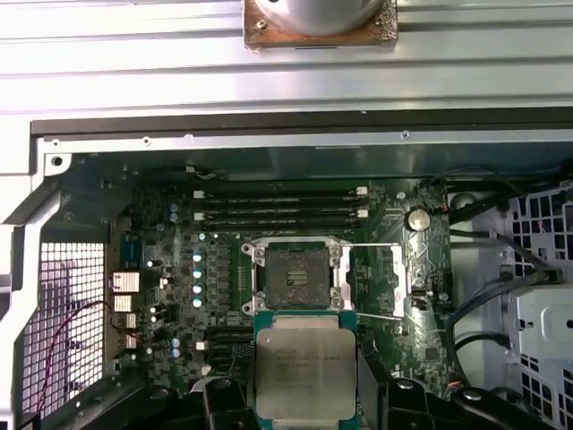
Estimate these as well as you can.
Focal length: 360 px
[request] What's the camera's distance to the cpu cover located at (380, 280)?
A) 26.9 inches B) 116.9 inches C) 12.9 inches D) 56.1 inches
[reply] C
[request] For this image, determine the depth of the spot at (250, 21).
A) 14.1 inches B) 6.6 inches
[reply] A
[request] From the camera, how far is the spot at (120, 58)?
A) 14.5 inches B) 22.5 inches C) 9.4 inches
[reply] A
[request] Relative to the camera, is the spot at (199, 15) nearer than the spot at (109, 247)?
A) No B) Yes
[reply] A
[request] I'm wondering how far the cpu cover located at (380, 280) is from the spot at (250, 21).
A) 11.3 inches B) 24.3 inches
[reply] A
